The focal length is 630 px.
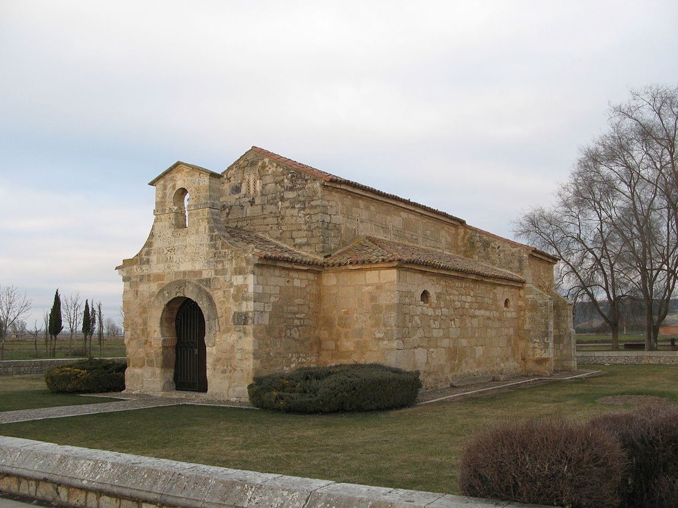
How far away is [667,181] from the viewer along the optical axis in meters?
30.8

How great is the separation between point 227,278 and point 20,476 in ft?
28.8

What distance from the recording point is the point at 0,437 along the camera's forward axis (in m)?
7.38

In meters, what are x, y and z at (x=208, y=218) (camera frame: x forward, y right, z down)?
(15.65, -3.27, -0.90)

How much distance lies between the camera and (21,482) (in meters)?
6.46

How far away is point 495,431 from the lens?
524 centimetres

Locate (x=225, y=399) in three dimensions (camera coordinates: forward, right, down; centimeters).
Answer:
(1476, -268, 343)

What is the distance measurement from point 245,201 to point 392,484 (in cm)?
1307

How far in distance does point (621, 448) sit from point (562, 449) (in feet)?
3.56

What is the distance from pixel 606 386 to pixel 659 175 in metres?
17.6

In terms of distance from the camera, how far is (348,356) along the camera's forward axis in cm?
1606

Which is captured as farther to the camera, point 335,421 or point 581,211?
point 581,211

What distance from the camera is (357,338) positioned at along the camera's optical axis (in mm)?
15973

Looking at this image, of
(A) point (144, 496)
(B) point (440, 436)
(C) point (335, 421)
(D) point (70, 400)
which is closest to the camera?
(A) point (144, 496)

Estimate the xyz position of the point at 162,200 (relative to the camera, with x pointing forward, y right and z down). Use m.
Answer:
(16.75, -4.71, -1.42)

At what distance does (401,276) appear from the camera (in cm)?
1567

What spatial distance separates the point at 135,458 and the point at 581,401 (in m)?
10.9

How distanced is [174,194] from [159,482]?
468 inches

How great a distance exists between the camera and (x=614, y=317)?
117 ft

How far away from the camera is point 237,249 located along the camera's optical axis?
14950 mm

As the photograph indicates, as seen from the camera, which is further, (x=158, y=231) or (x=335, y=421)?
(x=158, y=231)

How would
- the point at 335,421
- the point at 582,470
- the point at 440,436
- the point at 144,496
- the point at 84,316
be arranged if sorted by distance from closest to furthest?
1. the point at 582,470
2. the point at 144,496
3. the point at 440,436
4. the point at 335,421
5. the point at 84,316

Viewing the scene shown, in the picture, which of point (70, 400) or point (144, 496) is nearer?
point (144, 496)
